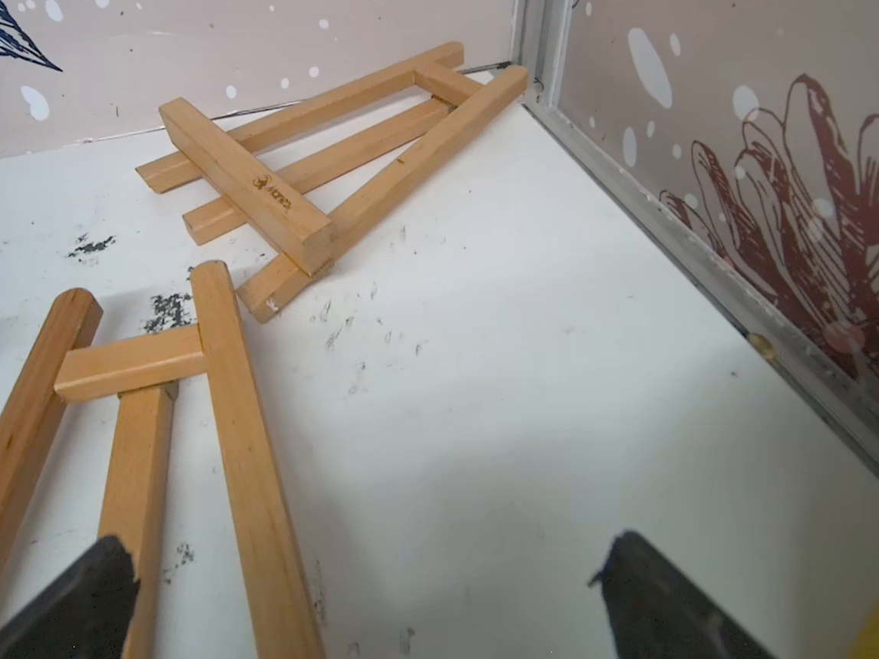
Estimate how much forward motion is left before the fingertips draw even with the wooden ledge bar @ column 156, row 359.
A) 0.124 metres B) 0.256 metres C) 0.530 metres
A
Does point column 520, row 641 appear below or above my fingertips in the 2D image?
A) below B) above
A
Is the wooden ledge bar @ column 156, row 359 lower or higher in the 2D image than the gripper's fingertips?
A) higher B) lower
A
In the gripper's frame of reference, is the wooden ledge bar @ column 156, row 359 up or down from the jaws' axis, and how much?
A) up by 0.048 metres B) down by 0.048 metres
B
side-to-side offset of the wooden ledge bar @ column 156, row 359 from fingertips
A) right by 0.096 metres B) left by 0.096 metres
B
